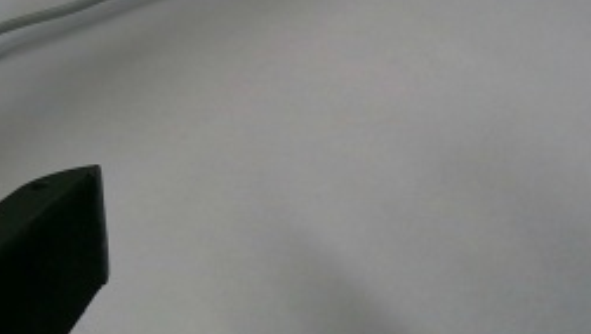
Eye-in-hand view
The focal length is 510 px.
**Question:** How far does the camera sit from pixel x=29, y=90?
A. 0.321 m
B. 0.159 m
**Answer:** A. 0.321 m

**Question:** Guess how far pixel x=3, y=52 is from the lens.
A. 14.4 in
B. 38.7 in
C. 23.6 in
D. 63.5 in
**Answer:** A. 14.4 in

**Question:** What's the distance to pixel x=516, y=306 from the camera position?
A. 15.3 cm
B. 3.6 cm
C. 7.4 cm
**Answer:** A. 15.3 cm

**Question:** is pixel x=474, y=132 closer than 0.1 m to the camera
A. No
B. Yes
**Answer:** A. No

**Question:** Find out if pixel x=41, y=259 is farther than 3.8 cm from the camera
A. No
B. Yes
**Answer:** B. Yes

